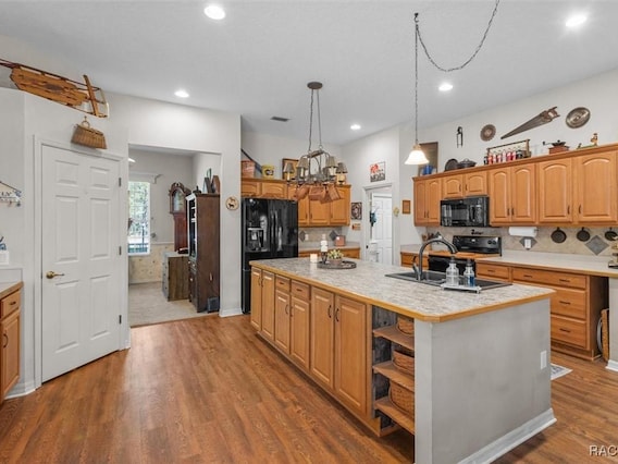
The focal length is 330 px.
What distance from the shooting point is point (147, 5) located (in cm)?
263

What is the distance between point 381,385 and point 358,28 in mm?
2853

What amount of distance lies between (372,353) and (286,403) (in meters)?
0.91

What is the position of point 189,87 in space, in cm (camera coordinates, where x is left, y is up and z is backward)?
(145, 177, -414)

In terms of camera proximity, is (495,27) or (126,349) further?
(126,349)

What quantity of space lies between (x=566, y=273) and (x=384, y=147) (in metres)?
3.54

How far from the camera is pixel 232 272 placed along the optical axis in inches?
202

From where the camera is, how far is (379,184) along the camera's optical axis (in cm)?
610

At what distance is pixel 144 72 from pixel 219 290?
10.3 feet

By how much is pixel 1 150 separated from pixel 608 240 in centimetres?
593

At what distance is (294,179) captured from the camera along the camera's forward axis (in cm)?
348

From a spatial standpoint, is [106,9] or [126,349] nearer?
[106,9]

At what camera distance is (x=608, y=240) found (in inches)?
141

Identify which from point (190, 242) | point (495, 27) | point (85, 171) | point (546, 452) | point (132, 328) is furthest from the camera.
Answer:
point (190, 242)

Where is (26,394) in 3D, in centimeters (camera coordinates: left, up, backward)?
(229, -132, -279)

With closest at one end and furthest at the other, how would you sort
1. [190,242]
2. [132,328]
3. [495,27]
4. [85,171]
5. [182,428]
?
[182,428] < [495,27] < [85,171] < [132,328] < [190,242]

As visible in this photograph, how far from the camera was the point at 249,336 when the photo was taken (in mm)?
4150

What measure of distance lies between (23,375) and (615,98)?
6.31m

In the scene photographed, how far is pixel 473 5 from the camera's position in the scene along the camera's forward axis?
8.24 ft

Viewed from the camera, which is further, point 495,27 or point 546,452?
point 495,27

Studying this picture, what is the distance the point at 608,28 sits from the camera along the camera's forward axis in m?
2.77

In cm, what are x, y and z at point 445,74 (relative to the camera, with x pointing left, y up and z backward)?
(-154, 177, -368)

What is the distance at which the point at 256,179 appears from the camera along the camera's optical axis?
567 cm
